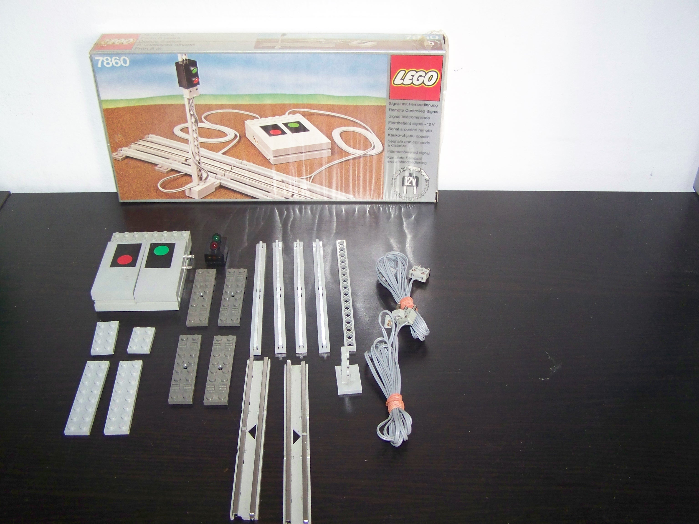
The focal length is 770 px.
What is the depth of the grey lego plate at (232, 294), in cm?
60.6
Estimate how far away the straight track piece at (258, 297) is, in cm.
60.6
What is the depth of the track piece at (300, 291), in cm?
60.8
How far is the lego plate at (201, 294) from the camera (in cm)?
60.6
